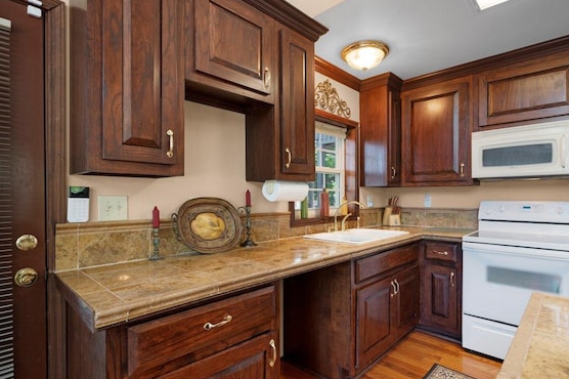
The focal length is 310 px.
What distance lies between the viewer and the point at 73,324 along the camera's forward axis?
4.04 ft

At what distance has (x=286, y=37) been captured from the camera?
1.83m

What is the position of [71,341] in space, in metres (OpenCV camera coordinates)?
(-0.85, 0.61, 1.26)

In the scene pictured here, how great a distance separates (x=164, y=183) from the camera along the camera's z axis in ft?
5.43

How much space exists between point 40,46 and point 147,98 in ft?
1.57

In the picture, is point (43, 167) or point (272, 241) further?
point (272, 241)

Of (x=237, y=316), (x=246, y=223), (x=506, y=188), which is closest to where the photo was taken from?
(x=237, y=316)

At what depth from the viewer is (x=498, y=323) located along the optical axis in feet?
6.97

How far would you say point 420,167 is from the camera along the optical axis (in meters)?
2.93

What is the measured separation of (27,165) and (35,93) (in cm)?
29

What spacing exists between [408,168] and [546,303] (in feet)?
7.27

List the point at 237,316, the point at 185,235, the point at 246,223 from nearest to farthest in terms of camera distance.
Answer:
the point at 237,316, the point at 185,235, the point at 246,223

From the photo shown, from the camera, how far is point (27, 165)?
1274 mm

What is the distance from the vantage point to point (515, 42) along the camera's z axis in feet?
7.27

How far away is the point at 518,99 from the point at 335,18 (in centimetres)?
165

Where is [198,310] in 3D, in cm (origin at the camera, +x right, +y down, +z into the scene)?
(-30, 42, 108)

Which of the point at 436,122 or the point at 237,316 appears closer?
the point at 237,316

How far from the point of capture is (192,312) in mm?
1063

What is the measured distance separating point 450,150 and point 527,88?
2.32 feet

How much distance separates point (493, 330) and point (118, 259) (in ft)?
8.23

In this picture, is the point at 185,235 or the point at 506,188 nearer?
the point at 185,235

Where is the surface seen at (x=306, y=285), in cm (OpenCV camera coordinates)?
(15, 65, 207)

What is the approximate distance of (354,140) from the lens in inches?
119
